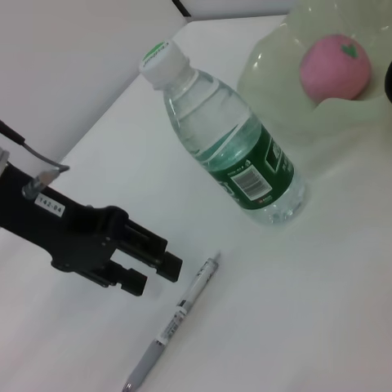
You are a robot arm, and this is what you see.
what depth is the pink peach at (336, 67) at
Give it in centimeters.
Looks like 44 cm.
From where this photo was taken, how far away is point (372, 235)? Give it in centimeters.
That's 36 cm.
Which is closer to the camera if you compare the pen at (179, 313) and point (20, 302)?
The pen at (179, 313) is nearer.
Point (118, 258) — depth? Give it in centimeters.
Estimated at 56 cm.
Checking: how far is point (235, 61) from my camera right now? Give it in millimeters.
Roughly 695 mm from the viewpoint.
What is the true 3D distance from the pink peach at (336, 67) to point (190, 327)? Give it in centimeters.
Best guess: 26 cm.
